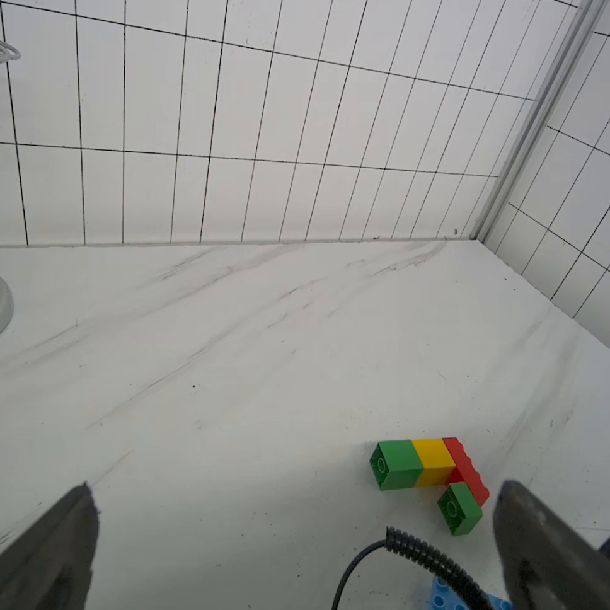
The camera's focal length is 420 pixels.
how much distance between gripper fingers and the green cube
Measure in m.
0.388 m

